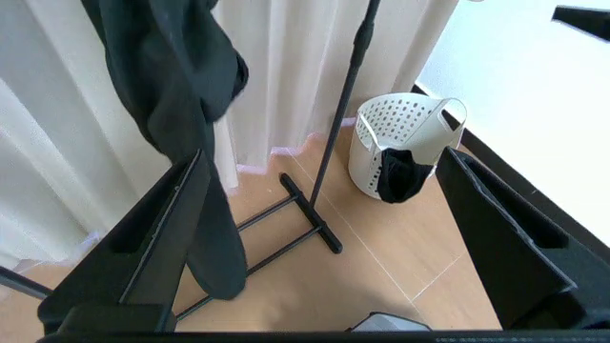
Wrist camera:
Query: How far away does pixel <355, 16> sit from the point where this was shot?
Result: About 36.6 inches.
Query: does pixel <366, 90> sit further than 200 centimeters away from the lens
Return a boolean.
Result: False
